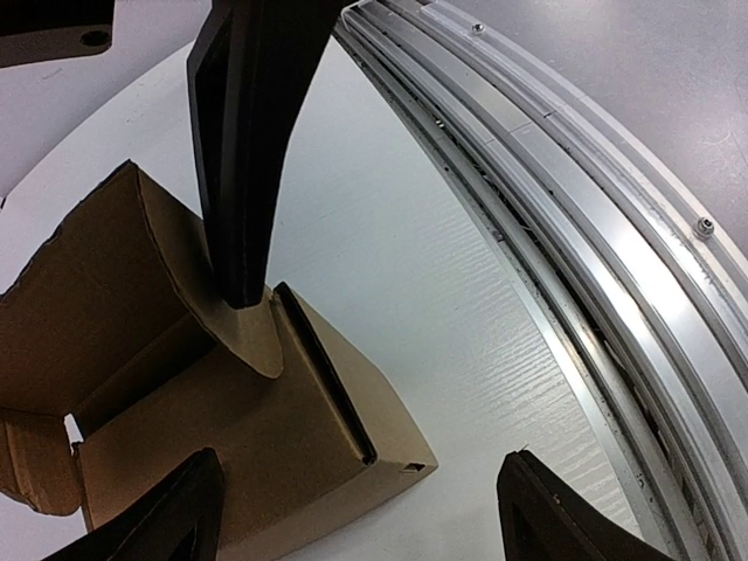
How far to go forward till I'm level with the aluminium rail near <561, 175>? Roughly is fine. 0.15 metres
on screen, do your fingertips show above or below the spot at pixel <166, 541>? Above
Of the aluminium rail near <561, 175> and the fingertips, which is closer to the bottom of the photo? The fingertips
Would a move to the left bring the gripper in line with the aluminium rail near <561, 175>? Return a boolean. False
